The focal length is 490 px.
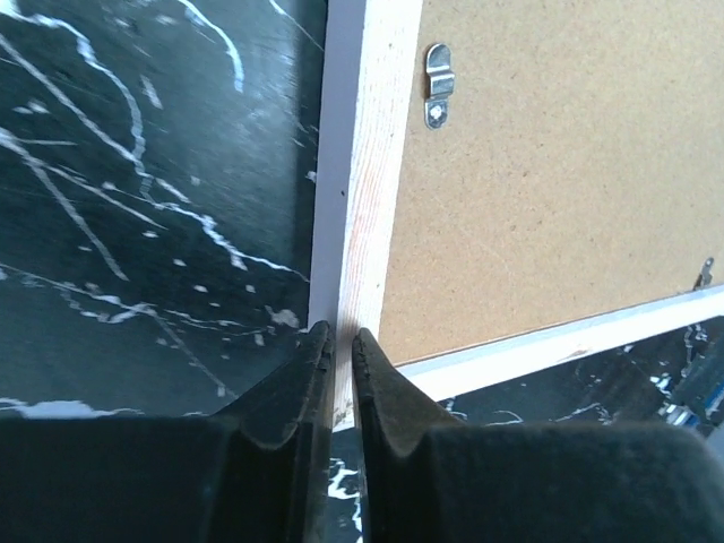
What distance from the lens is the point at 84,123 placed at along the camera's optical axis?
0.109 meters

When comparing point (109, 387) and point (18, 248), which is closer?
point (18, 248)

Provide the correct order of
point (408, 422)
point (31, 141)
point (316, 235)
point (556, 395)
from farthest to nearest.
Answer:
point (556, 395) > point (316, 235) > point (31, 141) > point (408, 422)

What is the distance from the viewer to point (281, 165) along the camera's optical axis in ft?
0.448

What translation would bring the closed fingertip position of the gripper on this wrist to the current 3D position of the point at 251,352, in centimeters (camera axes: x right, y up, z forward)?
(-3.0, -0.7, 0.9)

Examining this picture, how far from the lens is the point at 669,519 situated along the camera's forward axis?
0.097 ft

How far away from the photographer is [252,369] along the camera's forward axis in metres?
0.161

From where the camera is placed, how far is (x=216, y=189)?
0.130 meters

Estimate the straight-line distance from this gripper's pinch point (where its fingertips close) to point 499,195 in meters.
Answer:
0.078

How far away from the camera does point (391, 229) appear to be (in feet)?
0.525

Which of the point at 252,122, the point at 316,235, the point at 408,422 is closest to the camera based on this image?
the point at 408,422

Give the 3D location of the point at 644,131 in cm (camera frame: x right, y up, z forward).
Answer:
(11.5, 5.7, 20.2)

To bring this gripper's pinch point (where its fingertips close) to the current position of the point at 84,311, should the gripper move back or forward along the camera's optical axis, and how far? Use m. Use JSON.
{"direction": "back", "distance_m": 0.022}

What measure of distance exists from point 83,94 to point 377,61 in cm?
6.9

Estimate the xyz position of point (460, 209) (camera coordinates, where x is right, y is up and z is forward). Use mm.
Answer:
(34, 21, 171)

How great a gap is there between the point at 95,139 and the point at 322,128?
0.057 m

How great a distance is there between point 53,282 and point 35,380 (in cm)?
3.0

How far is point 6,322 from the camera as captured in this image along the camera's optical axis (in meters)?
0.118

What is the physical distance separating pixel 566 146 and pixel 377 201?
0.287 feet

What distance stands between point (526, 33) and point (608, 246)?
0.367 feet

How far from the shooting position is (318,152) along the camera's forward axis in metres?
0.140

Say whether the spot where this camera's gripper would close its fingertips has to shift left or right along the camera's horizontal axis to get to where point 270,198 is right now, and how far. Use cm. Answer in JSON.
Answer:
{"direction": "left", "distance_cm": 2.0}

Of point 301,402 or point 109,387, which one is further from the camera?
point 109,387

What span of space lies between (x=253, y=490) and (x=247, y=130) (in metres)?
0.103

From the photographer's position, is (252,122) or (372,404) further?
(252,122)

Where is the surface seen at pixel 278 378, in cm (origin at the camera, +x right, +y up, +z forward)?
(-1.7, -2.2, 9.9)

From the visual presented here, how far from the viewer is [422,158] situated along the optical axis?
154 mm
